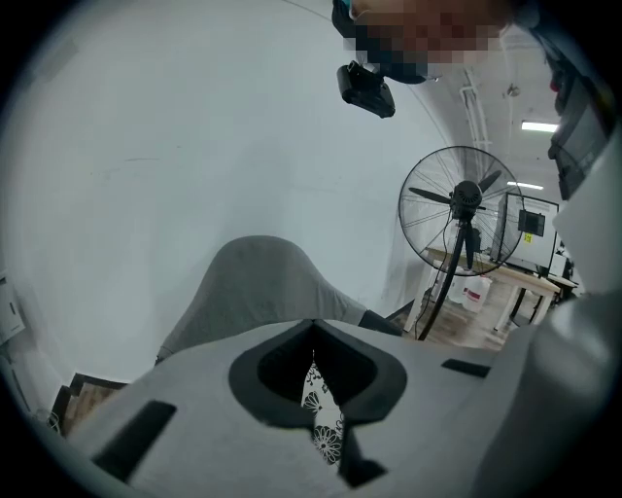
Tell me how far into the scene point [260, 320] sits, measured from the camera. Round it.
About 40 centimetres.
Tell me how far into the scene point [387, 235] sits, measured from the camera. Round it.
About 89 centimetres.
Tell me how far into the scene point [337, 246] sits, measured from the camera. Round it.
About 68 centimetres.
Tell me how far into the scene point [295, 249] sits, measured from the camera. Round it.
About 48 centimetres.
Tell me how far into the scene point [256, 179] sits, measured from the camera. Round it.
About 43 centimetres.
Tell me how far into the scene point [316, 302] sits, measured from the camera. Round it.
About 45 centimetres.
